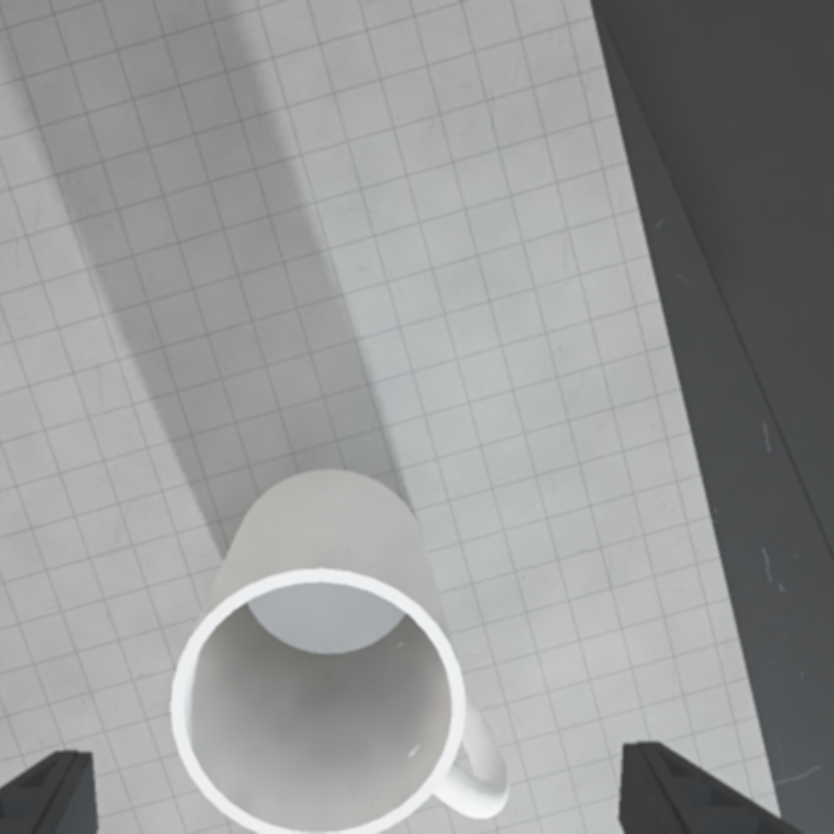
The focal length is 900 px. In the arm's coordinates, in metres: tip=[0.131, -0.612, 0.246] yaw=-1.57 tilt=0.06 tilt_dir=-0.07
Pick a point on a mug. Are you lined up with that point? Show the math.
Mug: pixel (329, 671)
Going straight down, the gripper lands at: (355, 510)
Offset right in the picture ≈ -0.010 m
Offset up in the picture ≈ -0.054 m
Picture right, in the arm's axes = (cos(yaw), sin(yaw)) = (cos(-1.57), sin(-1.57)) = (0.001, -1.000)
Picture up, in the arm's axes = (-sin(yaw), cos(yaw)) = (1.000, 0.001)
Move = offset right × picture right + offset up × picture up = -0.010 × (0.001, -1.000) + (-0.054) × (1.000, 0.001) = (-0.054, 0.010) m
Target = tip + move = (0.131, -0.612) + (-0.054, 0.010) = (0.077, -0.602) m
Distance to move = √((-0.054)² + 0.010²) = 0.055 m
Lined up (within 0.02 m)? 0.055 ≥ 0.02, so no
